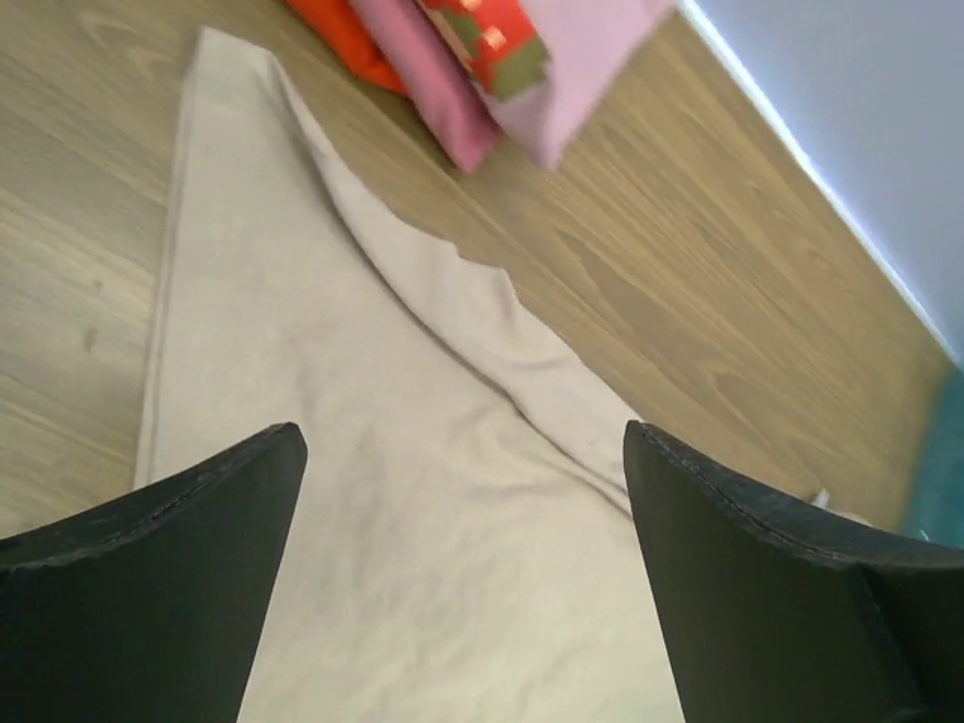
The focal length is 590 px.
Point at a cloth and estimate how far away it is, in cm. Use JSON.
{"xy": [463, 573], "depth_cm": 35.1}
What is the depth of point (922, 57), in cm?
45.0
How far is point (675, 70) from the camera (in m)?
0.45
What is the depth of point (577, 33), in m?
0.29
